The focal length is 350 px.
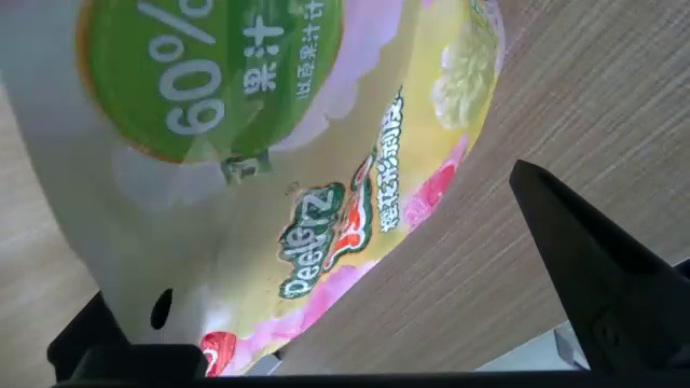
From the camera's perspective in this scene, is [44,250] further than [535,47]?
Yes

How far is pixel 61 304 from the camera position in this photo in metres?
0.569

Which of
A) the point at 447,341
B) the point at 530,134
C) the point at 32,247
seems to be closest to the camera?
the point at 530,134

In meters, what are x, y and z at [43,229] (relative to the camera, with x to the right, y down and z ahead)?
(-0.370, 0.044, 0.430)

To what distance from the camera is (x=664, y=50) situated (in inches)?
5.69

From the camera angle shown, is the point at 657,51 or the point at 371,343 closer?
the point at 657,51

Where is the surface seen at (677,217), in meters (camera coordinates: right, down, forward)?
(0.160, 0.011, 0.166)

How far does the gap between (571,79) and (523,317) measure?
0.505ft

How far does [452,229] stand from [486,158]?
0.180ft

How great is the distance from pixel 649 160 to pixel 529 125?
54mm

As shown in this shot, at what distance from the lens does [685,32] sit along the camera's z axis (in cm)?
14.0

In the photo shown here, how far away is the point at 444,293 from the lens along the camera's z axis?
0.857 ft

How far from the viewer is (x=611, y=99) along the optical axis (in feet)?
0.526

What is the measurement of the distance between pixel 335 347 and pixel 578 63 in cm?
32.7

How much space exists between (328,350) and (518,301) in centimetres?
22.3

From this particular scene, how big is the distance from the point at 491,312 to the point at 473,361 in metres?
0.057

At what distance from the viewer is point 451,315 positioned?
0.266 meters

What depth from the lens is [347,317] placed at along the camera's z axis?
0.336m

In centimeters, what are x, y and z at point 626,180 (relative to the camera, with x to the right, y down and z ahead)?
(13.9, -0.6, 17.1)

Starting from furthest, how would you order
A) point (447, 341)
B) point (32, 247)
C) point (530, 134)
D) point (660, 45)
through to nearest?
point (32, 247) > point (447, 341) > point (530, 134) > point (660, 45)

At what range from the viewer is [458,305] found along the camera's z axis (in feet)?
0.847

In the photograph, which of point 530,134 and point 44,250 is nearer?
point 530,134

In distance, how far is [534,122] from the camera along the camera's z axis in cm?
18.1
